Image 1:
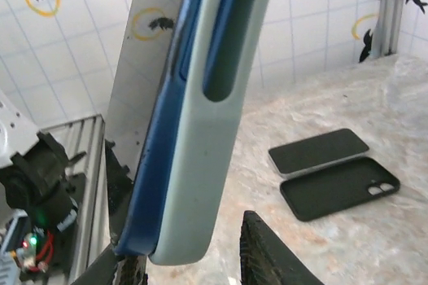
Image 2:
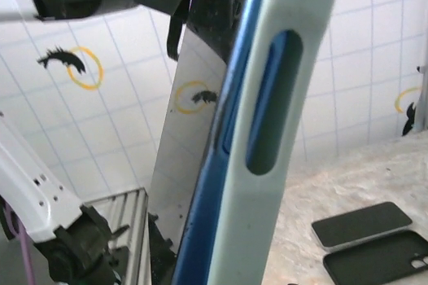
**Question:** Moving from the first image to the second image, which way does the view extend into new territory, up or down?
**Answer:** up

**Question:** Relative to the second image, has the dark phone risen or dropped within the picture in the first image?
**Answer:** risen

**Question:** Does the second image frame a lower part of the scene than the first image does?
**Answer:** no

